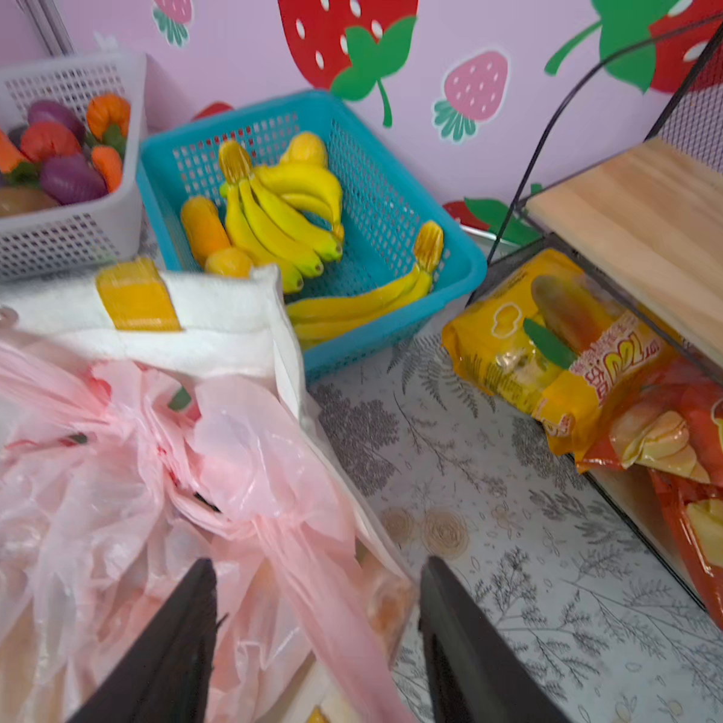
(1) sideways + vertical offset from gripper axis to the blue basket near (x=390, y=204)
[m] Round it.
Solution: right 0.09 metres, up 0.02 metres
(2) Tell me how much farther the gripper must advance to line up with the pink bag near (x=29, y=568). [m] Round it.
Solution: 0.08 metres
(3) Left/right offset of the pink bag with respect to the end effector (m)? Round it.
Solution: left 0.15 metres
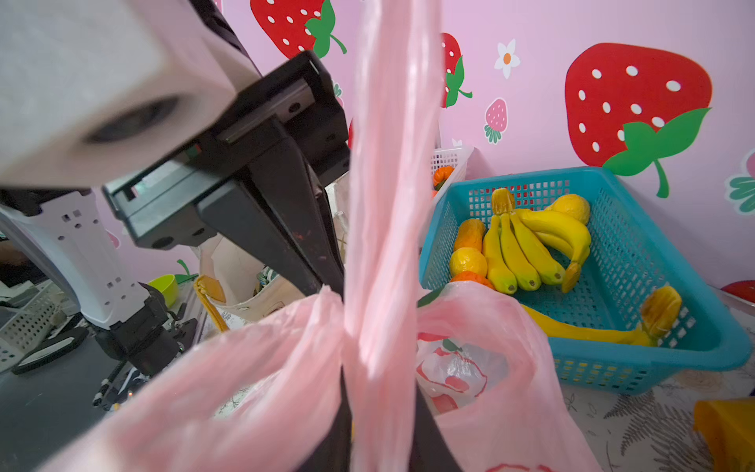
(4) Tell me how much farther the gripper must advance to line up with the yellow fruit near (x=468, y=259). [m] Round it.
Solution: 0.28 metres
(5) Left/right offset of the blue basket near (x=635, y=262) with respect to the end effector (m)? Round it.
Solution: right 0.31 metres
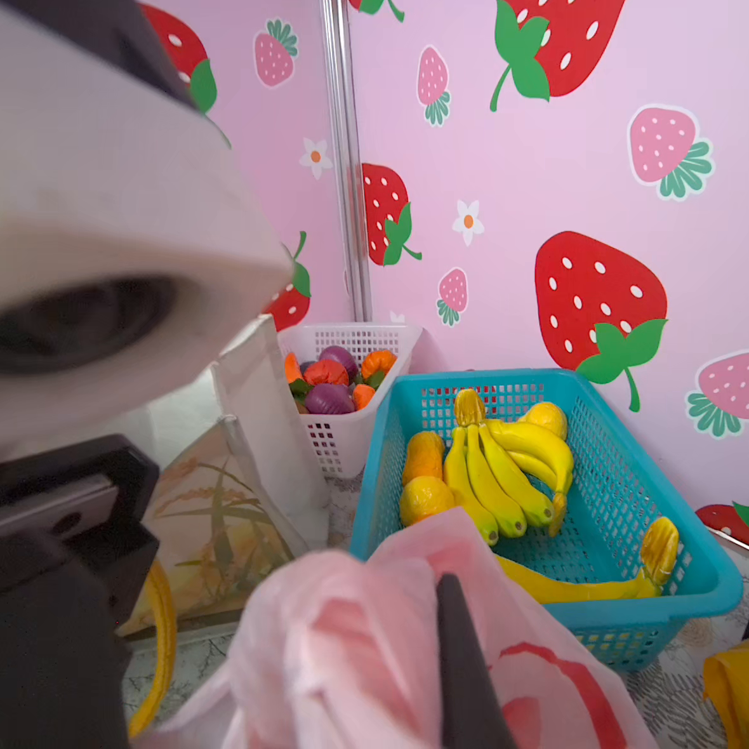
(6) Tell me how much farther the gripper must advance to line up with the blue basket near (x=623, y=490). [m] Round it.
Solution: 0.25 metres
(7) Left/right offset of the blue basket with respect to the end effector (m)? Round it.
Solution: right 0.18 metres
